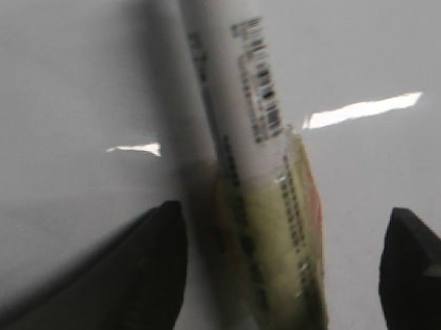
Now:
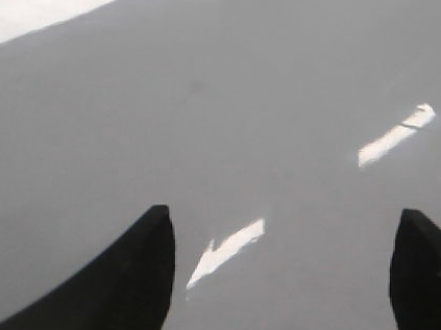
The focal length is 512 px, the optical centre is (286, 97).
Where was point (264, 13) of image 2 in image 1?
out of view
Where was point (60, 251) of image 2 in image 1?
out of view
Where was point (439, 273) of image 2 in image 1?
on the gripper
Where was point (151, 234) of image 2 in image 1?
on the gripper
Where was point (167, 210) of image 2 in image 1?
on the gripper
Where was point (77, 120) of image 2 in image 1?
out of view
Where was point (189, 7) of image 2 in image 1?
out of view
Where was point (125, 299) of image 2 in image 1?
on the gripper
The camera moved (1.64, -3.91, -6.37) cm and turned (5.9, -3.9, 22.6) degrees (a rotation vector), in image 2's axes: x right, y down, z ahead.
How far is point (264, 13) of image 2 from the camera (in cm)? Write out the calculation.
In image 1: out of view, so can't triangulate
Estimated depth ≈ 21.9 cm
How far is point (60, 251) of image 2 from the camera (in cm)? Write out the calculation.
In image 1: out of view, so can't triangulate
Estimated depth ≈ 16.7 cm
